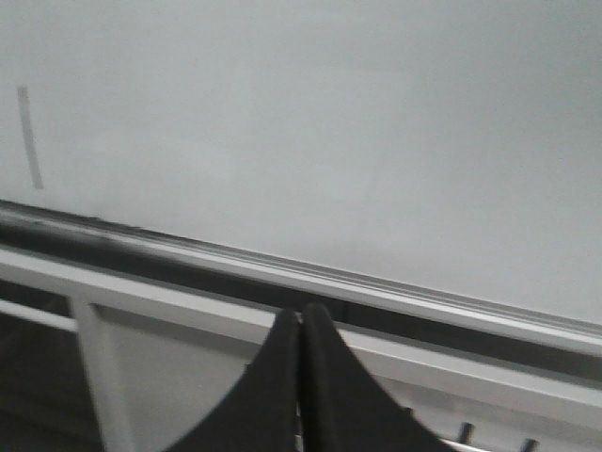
Okay, the spot at pixel <365, 236> versus the spot at pixel <325, 72>: which one's closer to the camera?
spot at pixel <325, 72>
Could you estimate how far the spot at pixel <210, 332> is from the camera (mm)?
345
Which is the more faraway one, the spot at pixel <118, 100> or the spot at pixel <227, 363>?
spot at pixel <227, 363>
Let me check the distance from the spot at pixel <365, 236> to the spot at pixel <227, 363>. Answer in mm.
169
